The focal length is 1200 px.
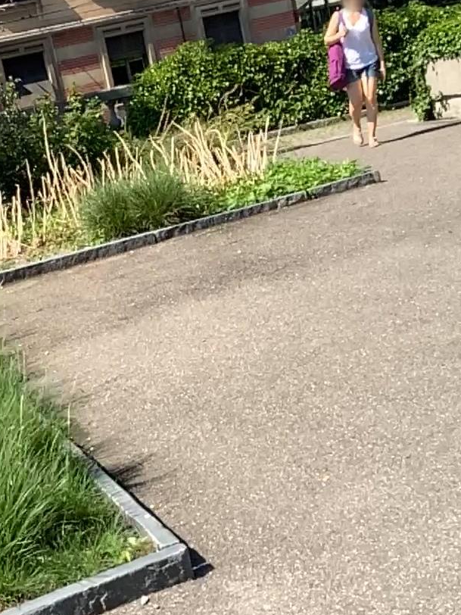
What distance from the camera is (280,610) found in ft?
10.0

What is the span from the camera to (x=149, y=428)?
14.7 feet

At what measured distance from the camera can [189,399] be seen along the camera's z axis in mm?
4735

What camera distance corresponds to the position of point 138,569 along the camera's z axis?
3.32 meters
